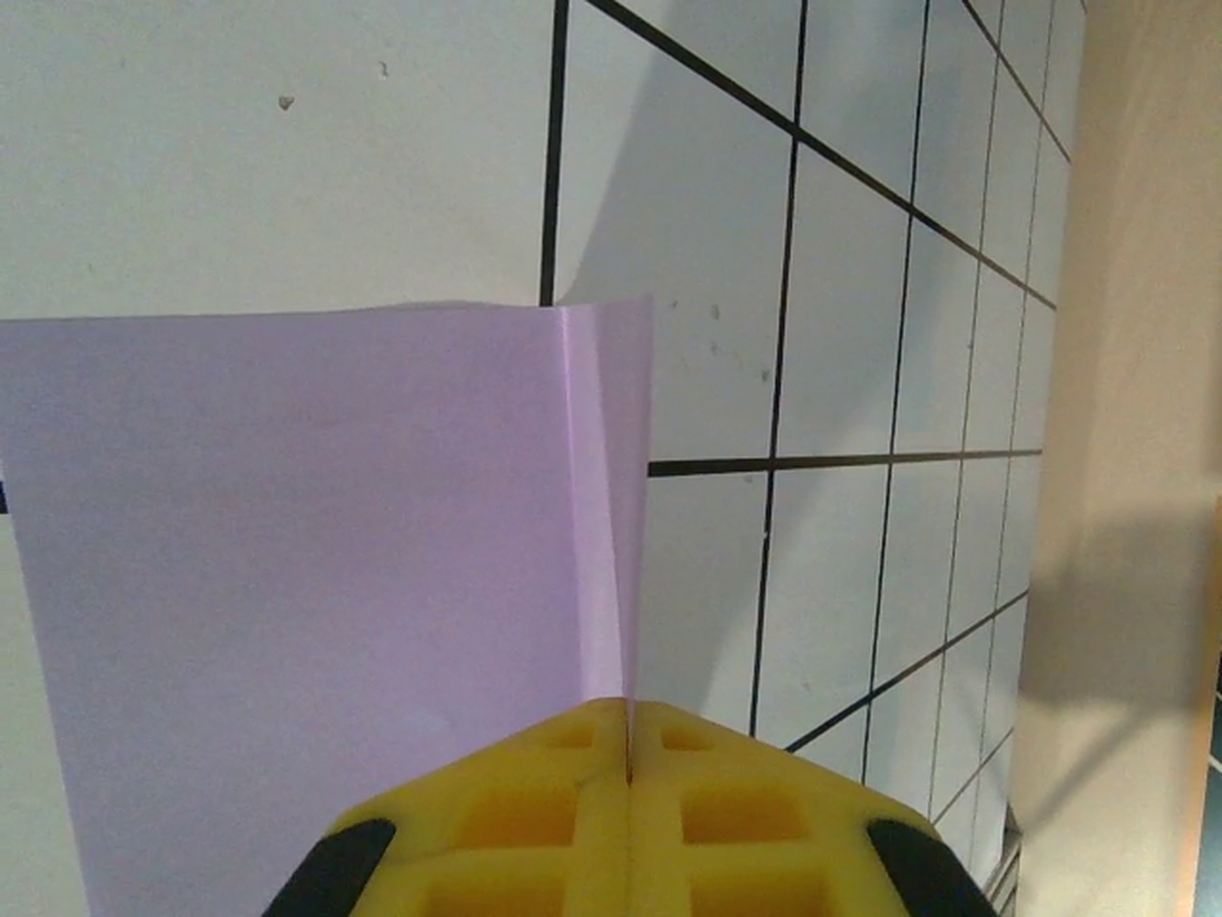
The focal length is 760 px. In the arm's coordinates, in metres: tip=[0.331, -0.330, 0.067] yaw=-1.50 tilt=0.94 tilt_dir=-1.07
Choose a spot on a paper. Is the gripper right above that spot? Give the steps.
Paper: at (329, 545)
Spot straight below the gripper: (361, 639)
Offset right in the picture ≈ -0.005 m
Offset up in the picture ≈ 0.017 m
Picture right, in the arm's axes = (cos(yaw), sin(yaw)) = (cos(-1.50), sin(-1.50)) = (0.071, -0.997)
Picture up, in the arm's axes = (-sin(yaw), cos(yaw)) = (0.997, 0.071)
Move = offset right × picture right + offset up × picture up = -0.005 × (0.071, -0.997) + 0.017 × (0.997, 0.071) = (0.017, 0.006) m
New position = tip + move = (0.331, -0.330) + (0.017, 0.006) = (0.348, -0.324) m
Distance to move = √(0.017² + 0.006²) = 0.018 m
Lined up (within 0.02 m)? 0.018 < 0.02, so yes
